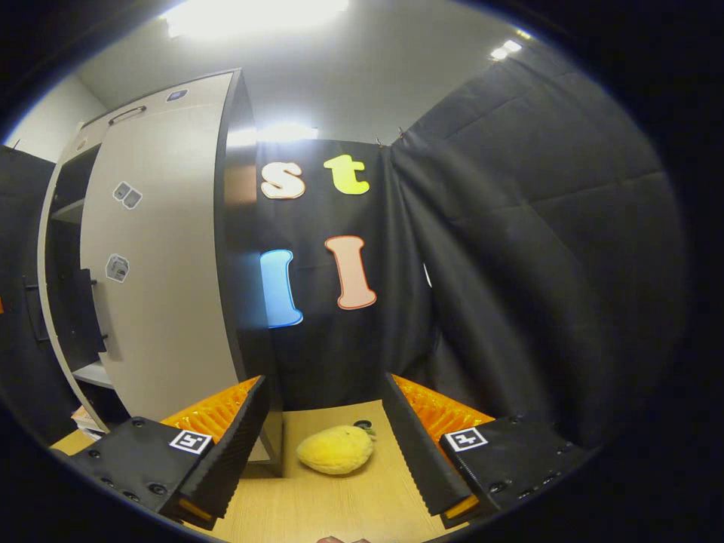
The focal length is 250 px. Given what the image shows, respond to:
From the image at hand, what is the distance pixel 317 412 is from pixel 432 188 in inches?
43.62

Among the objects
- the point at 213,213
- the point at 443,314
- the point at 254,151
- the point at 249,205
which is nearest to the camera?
the point at 213,213

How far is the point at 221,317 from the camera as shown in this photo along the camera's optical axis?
0.985 ft

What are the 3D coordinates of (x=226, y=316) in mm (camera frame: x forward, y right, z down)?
(304, -194, 74)

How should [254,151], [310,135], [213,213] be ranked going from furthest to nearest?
1. [310,135]
2. [254,151]
3. [213,213]

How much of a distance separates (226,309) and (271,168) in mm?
886

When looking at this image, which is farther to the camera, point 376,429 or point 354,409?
point 354,409

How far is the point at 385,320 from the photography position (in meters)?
0.977

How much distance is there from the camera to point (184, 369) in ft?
0.875

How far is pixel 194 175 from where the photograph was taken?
0.908 feet

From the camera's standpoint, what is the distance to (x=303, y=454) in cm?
41.8

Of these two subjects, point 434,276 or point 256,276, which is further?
point 434,276

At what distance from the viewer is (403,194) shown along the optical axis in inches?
44.24

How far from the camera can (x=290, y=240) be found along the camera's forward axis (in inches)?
34.91

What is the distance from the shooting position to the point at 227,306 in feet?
1.000

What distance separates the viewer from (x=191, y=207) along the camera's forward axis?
0.278 meters

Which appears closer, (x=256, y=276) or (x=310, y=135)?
(x=256, y=276)

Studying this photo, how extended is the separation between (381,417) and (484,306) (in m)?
0.553

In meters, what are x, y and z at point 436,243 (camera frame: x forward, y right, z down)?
(0.945, 0.304, -0.129)

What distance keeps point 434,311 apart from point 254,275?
0.756 metres

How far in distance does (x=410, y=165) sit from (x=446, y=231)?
43.1cm

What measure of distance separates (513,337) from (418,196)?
0.761 m

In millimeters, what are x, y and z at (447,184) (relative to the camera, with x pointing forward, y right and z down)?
(853, 346, -382)
